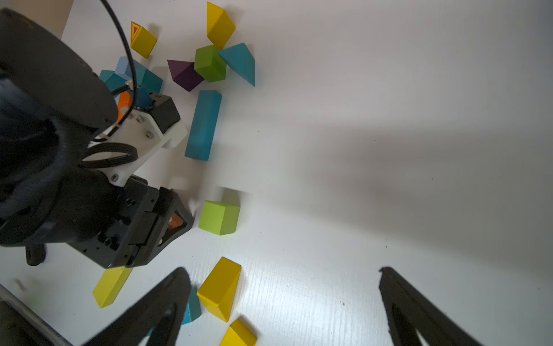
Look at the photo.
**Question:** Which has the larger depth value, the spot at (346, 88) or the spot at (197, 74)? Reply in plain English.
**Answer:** Between the spot at (197, 74) and the spot at (346, 88), the one that lies farther from the camera is the spot at (197, 74).

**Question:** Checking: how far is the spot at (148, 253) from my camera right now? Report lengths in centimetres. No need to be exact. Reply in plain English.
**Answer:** The spot at (148, 253) is at a depth of 19 centimetres.

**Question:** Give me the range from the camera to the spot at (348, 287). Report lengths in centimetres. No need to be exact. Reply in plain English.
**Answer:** The picture puts the spot at (348, 287) at a depth of 18 centimetres.

